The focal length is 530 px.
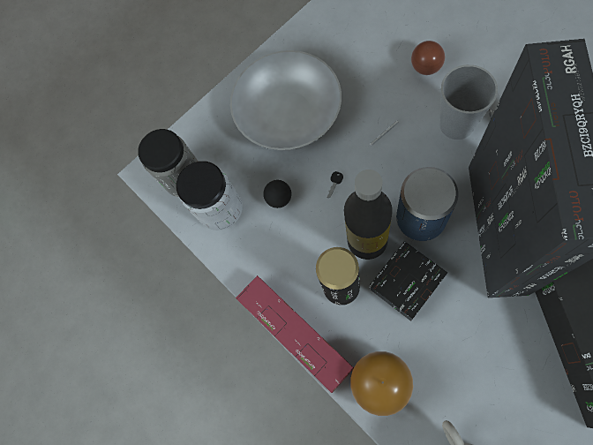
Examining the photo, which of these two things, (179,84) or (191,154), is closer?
(191,154)

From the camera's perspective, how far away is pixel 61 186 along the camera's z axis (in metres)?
1.846

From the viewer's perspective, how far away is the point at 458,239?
2.533 feet

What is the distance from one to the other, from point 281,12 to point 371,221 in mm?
1538

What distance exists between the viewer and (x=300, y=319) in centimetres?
73.0

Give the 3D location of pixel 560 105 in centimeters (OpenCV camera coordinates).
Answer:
(24.8, -11.0, 49.1)

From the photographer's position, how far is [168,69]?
76.34 inches

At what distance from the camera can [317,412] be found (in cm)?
152.3

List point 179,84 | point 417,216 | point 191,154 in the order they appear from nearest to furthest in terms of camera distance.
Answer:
point 417,216 < point 191,154 < point 179,84

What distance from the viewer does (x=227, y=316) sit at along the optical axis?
5.378 feet

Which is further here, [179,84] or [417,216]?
[179,84]

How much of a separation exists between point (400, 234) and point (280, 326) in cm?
22.3

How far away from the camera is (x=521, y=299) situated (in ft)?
2.414

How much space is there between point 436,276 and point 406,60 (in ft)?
1.215

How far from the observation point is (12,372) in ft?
5.478

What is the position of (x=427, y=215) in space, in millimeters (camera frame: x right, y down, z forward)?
(168, -8, 675)

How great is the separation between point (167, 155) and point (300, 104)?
9.60 inches
